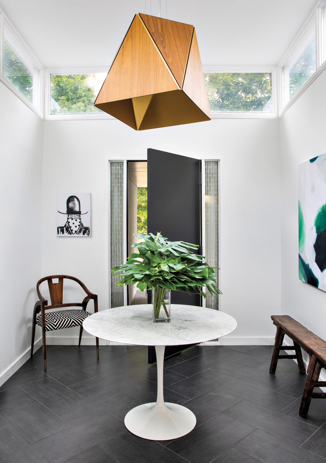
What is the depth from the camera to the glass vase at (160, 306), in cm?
203.7
